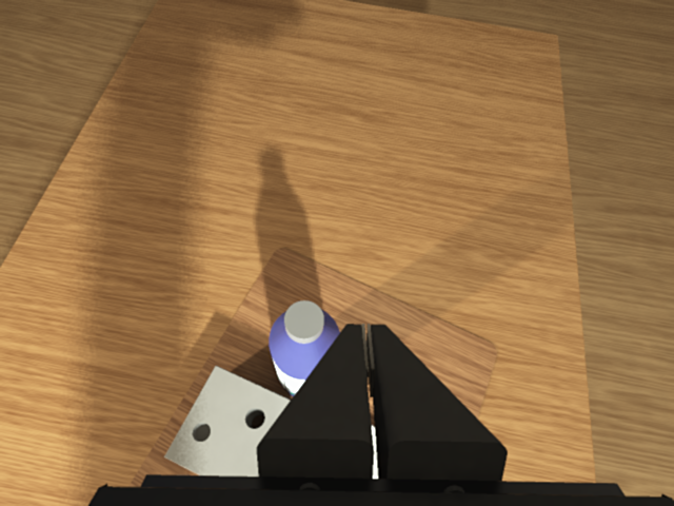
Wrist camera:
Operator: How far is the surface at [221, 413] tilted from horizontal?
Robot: approx. 0 deg
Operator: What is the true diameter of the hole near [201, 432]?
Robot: approx. 1.7 cm
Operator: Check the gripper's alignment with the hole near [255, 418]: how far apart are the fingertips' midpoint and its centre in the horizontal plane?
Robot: approx. 7.6 cm
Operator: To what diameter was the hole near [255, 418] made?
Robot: approx. 1.9 cm
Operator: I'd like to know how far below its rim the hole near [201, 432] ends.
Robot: approx. 1.2 cm
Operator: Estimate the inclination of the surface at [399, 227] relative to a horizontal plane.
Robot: approx. 0 deg
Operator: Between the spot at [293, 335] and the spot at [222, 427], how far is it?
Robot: approx. 15.4 cm
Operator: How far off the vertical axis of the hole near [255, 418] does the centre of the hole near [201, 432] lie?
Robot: approx. 5.0 cm
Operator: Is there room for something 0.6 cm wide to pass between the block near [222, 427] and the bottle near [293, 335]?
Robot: yes
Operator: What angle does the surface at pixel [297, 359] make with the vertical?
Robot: approx. 27 deg
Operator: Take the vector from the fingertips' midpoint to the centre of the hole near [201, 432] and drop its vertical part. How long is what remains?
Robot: approx. 12.5 cm
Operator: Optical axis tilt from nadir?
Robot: approx. 27 deg
